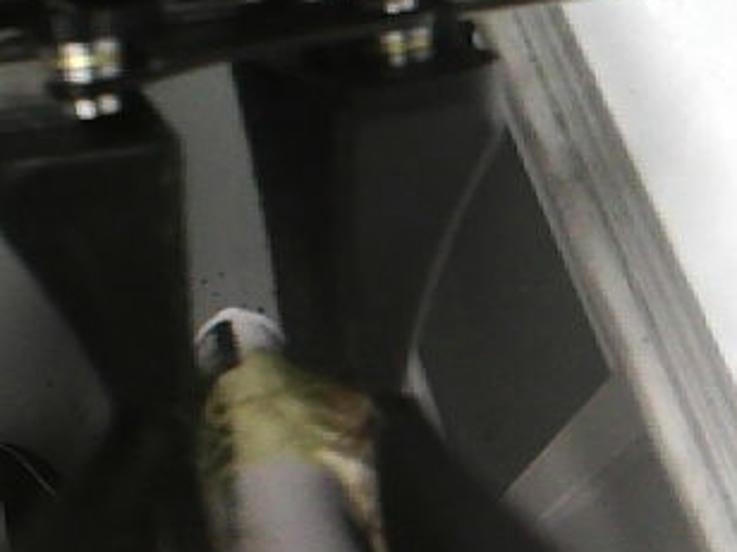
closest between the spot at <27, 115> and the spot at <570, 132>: spot at <27, 115>
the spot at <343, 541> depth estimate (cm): 10.4
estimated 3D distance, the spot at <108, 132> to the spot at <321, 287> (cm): 4.1
